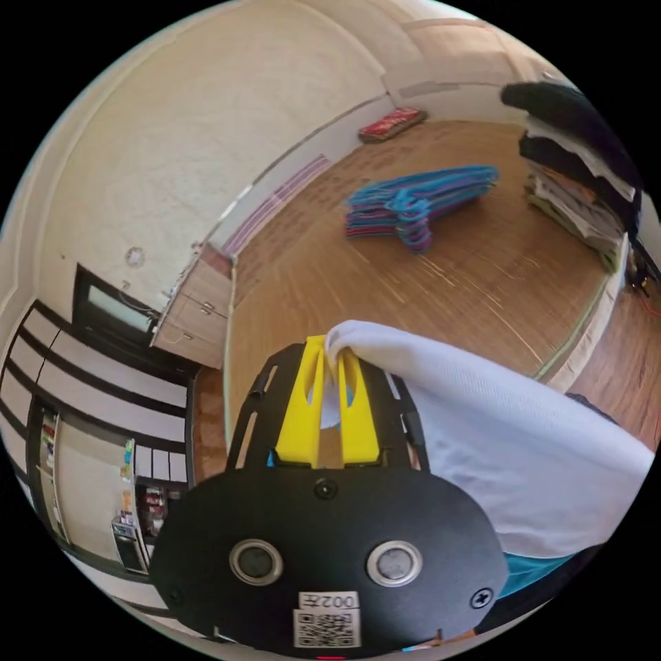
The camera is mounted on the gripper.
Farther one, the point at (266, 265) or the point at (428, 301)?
the point at (266, 265)
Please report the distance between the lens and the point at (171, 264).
1610 mm
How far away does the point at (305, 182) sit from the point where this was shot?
1560 mm
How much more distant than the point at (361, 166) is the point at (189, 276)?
315 mm
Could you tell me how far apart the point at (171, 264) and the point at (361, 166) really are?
2115 mm
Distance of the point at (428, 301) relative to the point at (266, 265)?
1042 mm
